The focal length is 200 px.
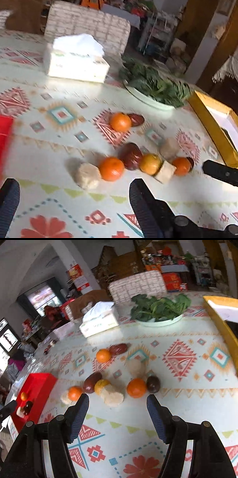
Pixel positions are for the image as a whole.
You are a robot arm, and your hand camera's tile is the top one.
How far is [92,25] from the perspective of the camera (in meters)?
0.868

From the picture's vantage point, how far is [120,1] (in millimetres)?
2694

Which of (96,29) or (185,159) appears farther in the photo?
(96,29)

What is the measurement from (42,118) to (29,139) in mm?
52

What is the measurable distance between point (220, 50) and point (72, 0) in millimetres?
2287

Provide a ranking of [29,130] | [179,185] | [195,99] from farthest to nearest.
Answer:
1. [195,99]
2. [179,185]
3. [29,130]

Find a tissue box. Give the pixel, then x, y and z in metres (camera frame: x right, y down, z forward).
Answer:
(75, 61), at (-0.090, -0.127, 0.406)

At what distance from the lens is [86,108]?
370mm

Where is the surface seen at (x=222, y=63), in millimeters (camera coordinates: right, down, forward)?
(1606, -832, 2576)

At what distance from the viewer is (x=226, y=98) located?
171.2 centimetres

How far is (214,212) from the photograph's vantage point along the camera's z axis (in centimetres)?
29.3

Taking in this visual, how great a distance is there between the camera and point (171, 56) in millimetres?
3648

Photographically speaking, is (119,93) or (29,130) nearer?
(29,130)

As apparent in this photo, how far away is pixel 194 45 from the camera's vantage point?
3233 mm

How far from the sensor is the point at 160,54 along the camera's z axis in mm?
3827

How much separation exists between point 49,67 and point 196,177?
0.376m

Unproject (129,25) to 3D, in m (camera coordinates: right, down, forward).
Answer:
(0.073, -0.477, 0.932)

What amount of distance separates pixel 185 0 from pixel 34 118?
4461mm
